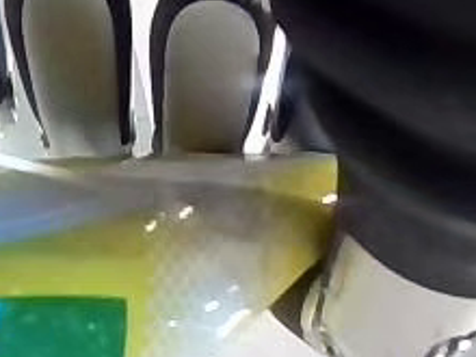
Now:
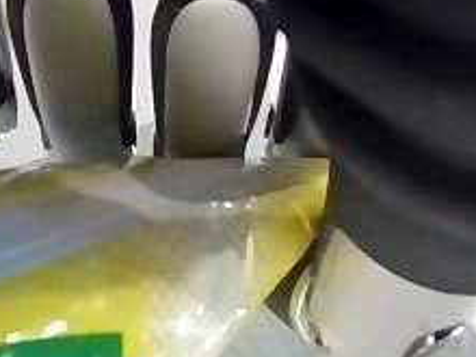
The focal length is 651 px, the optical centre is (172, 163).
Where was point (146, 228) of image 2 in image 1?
moved
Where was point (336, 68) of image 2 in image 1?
on the gripper
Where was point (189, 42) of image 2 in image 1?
moved
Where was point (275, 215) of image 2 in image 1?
moved
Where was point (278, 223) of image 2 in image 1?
moved
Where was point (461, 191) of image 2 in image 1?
on the gripper
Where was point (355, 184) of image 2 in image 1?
on the gripper
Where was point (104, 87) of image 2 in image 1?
on the gripper
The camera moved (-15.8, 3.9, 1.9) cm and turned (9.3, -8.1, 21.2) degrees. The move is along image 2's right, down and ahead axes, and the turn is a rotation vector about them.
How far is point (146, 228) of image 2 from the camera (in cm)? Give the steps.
In image 1: it moved, so can't triangulate
Depth by eye: about 8.7 cm
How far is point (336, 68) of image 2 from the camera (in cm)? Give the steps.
In image 1: it moves with the camera, so can't triangulate
Depth by eye: about 6.8 cm
